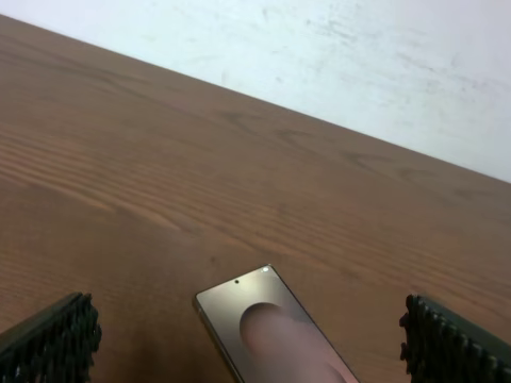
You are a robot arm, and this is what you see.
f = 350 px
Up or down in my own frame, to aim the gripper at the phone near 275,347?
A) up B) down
B)
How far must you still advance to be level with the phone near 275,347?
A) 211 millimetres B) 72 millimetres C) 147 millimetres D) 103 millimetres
D)
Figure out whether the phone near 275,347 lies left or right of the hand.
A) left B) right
B)
